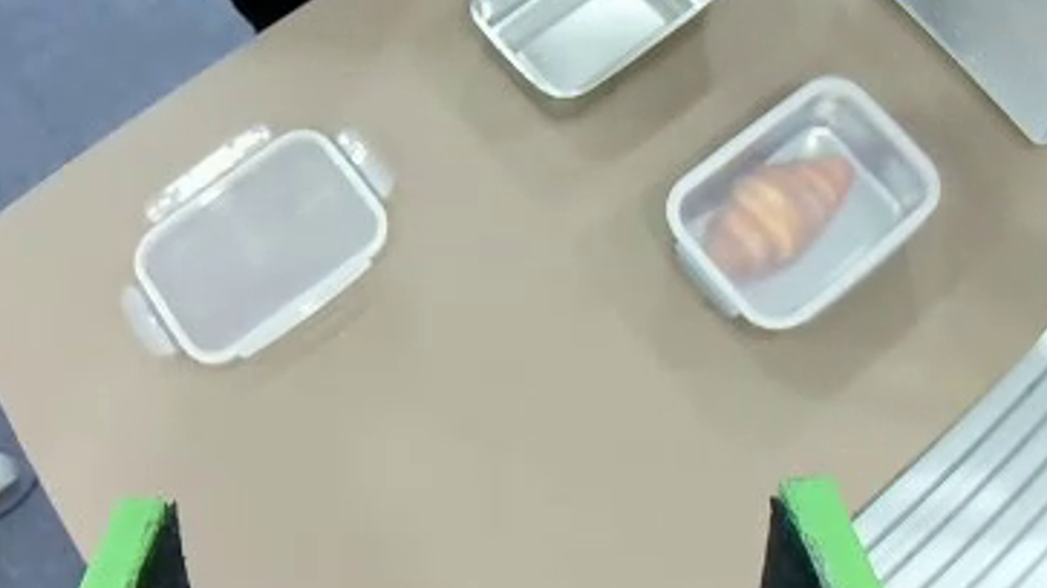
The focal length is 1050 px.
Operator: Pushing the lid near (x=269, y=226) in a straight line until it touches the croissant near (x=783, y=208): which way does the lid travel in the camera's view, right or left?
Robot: right
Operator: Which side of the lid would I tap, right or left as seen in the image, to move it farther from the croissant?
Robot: right
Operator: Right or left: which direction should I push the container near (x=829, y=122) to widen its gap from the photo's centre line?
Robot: right
